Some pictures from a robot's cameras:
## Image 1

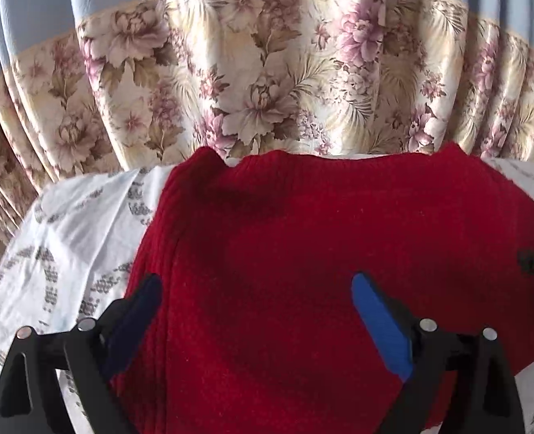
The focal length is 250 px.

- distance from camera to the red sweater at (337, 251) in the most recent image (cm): 17.0
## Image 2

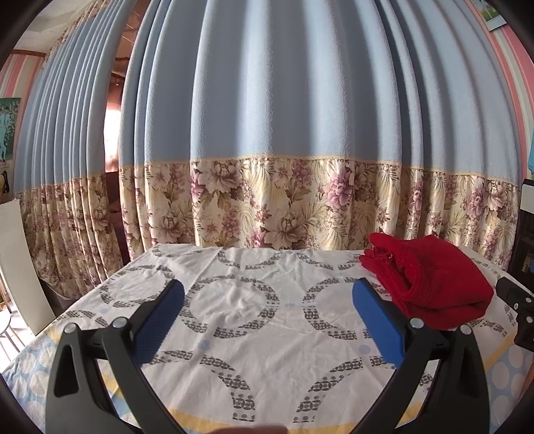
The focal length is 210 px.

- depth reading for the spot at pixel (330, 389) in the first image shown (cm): 11.0
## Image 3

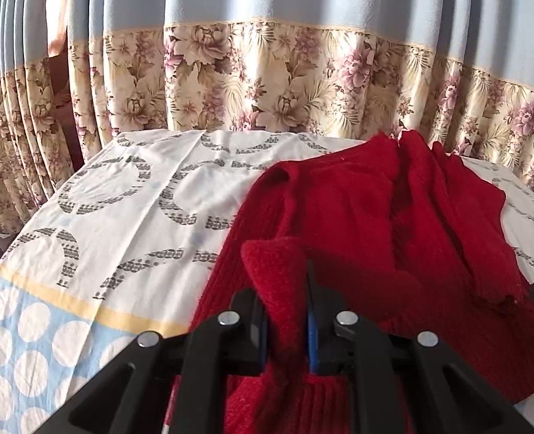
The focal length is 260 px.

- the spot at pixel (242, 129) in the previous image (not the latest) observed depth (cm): 67.3
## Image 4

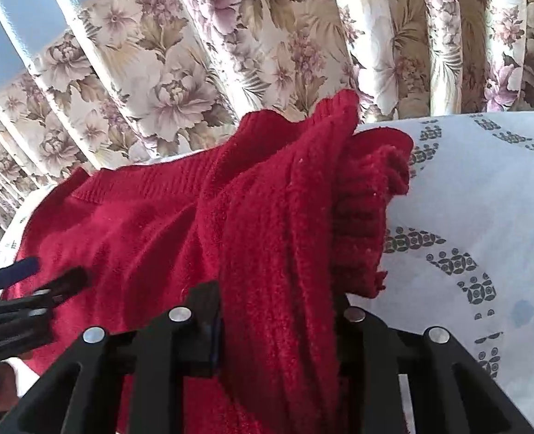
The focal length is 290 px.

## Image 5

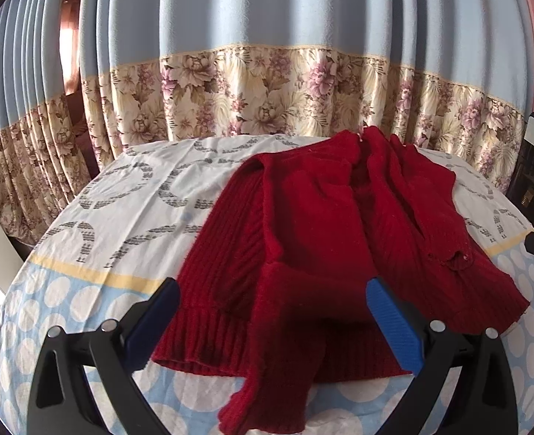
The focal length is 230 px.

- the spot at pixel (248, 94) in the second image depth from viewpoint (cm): 61.7
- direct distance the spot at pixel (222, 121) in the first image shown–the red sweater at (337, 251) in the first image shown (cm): 33.6
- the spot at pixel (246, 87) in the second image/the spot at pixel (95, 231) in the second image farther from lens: spot at pixel (95, 231) in the second image
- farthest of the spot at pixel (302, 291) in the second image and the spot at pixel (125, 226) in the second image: spot at pixel (125, 226) in the second image
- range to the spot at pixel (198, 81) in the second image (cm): 59.5
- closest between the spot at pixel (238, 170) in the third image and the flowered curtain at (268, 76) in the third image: spot at pixel (238, 170) in the third image
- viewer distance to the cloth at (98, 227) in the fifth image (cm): 27.3
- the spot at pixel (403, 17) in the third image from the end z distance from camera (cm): 50.0
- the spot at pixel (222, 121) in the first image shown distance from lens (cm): 41.4
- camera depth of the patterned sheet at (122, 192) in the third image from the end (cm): 35.1
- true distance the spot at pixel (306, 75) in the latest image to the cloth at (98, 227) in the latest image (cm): 65.9
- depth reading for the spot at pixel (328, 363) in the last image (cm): 14.1
